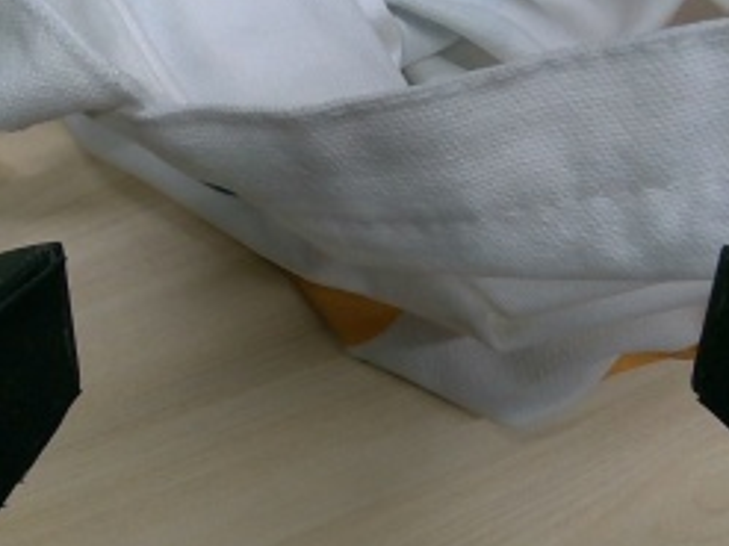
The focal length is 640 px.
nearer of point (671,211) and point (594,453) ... point (671,211)
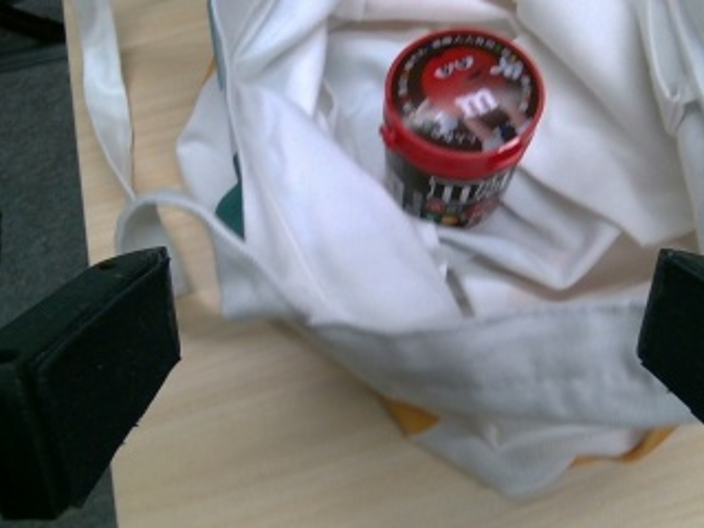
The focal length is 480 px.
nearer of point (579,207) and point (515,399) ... point (515,399)
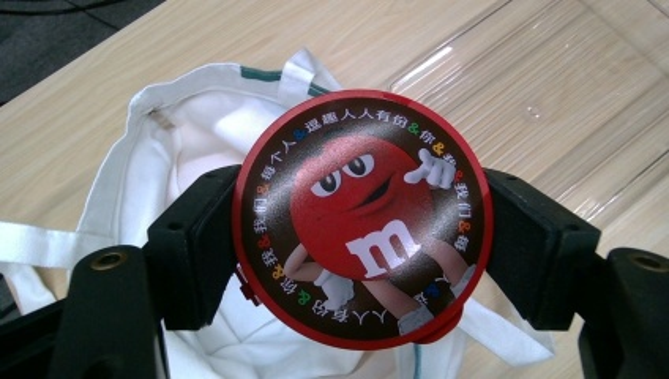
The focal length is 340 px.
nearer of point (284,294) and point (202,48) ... point (284,294)
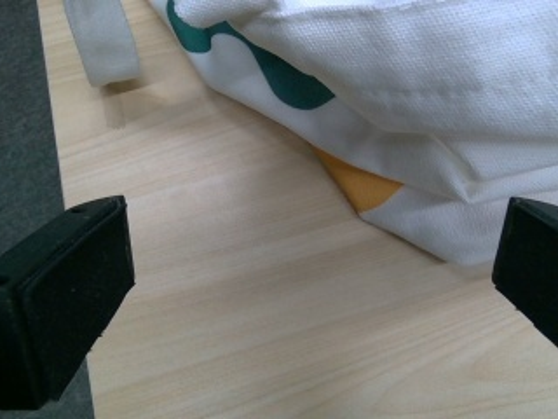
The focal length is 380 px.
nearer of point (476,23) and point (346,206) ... point (476,23)
